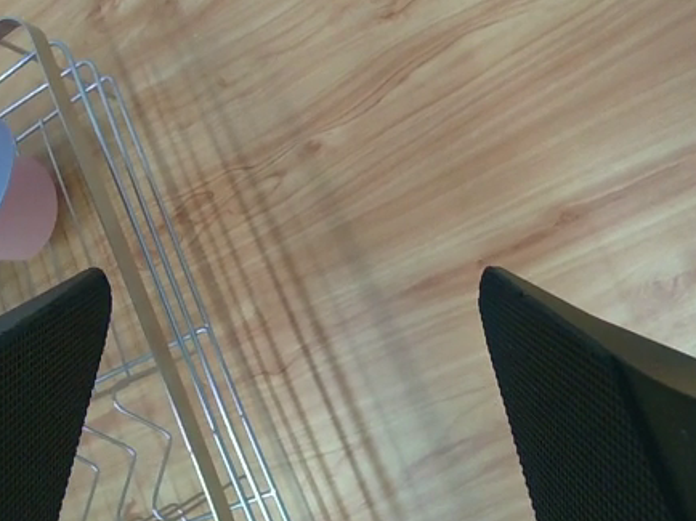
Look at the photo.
| the pink cup left or right of hand | left |
| the dish rack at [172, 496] separation from fingertips | 35.0 centimetres |
| remaining stroke from the fingertips to the pink cup | 17.3 centimetres |
